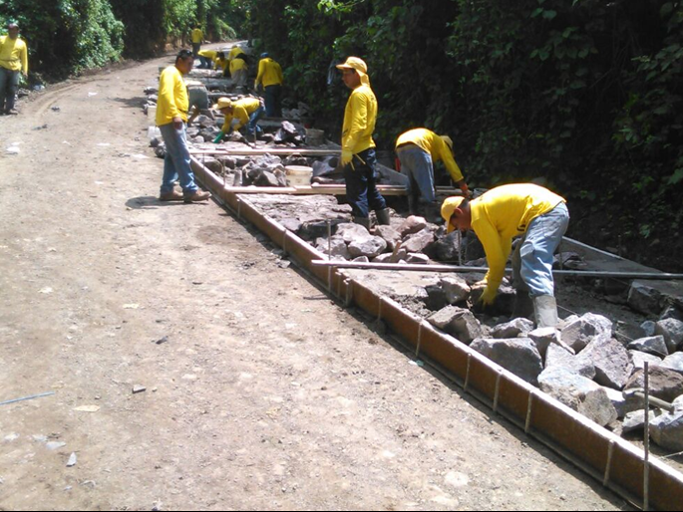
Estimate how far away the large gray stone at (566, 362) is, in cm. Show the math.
Opposite edges: (543, 357), (594, 367)
Real size: about 29.8 cm
Size in pixels = sqrt((594 - 543)^2 + (367 - 357)^2) = 52 px
Focal length: about 760 px
Depth = focal length * real size / size in pixels = 760 * 29.8 / 52 = 435.5 cm
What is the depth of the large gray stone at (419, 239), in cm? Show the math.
Opposite edges: (405, 251), (432, 230)
Real size: about 33.3 cm
Size in pixels = sqrt((432 - 405)^2 + (251 - 230)^2) = 34 px
Depth = focal length * real size / size in pixels = 760 * 33.3 / 34 = 744.4 cm
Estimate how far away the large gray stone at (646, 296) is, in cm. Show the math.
Opposite edges: (627, 291), (664, 307)
Real size: about 32.1 cm
Size in pixels = sqrt((664 - 627)^2 + (307 - 291)^2) = 40 px
Depth = focal length * real size / size in pixels = 760 * 32.1 / 40 = 609.9 cm
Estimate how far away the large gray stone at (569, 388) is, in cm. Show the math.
Opposite edges: (537, 378), (601, 387)
Real size: about 34.5 cm
Size in pixels = sqrt((601 - 537)^2 + (387 - 378)^2) = 65 px
Depth = focal length * real size / size in pixels = 760 * 34.5 / 65 = 403.4 cm
